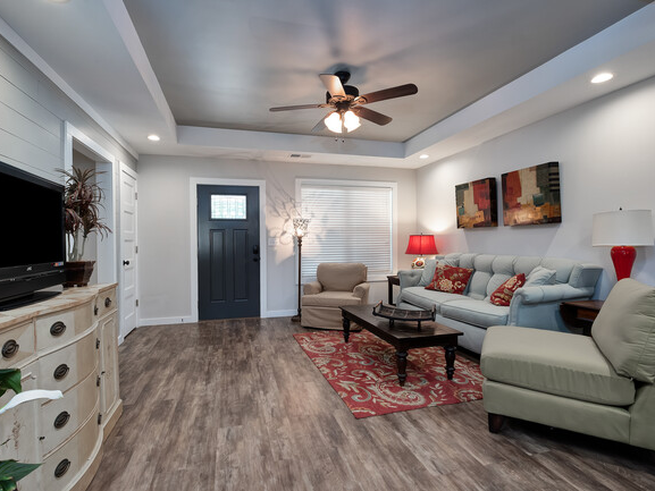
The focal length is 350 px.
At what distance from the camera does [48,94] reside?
2.39 meters

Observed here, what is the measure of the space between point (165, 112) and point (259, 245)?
7.47ft

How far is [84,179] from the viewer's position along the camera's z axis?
223 centimetres

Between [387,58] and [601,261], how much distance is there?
2624 mm

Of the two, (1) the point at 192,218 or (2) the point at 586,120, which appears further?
(1) the point at 192,218

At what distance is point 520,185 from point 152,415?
4163mm

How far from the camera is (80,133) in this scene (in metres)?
2.88

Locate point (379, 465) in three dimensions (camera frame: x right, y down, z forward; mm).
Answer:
(274, 1169, 1852)

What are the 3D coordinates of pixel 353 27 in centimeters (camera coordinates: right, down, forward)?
(18, -155, 248)

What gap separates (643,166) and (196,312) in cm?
517

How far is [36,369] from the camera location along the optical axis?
133 centimetres

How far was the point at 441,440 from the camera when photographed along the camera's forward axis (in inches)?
82.1

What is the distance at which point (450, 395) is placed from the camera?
2.66 metres

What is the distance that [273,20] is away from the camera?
238 centimetres

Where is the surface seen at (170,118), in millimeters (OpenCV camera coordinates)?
(-1779, -1440, 3871)

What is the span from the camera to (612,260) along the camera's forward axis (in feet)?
9.71

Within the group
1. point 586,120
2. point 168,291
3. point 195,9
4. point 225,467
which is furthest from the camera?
point 168,291

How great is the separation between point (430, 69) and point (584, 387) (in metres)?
2.69

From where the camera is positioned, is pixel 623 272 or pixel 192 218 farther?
pixel 192 218

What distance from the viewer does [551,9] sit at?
2.36 metres

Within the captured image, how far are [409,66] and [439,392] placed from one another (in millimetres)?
2736

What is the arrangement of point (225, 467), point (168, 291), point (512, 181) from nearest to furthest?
point (225, 467)
point (512, 181)
point (168, 291)

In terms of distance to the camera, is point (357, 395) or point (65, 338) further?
point (357, 395)
